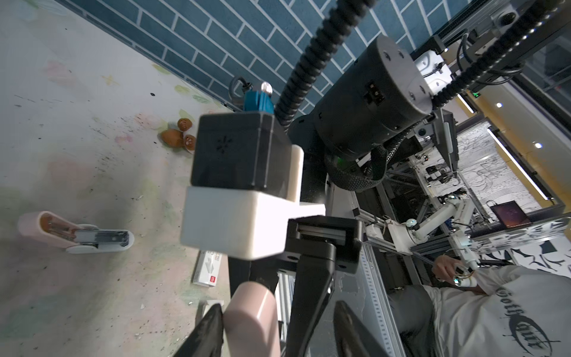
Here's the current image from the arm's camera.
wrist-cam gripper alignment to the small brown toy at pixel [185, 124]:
left: 182 mm and up: 25 mm
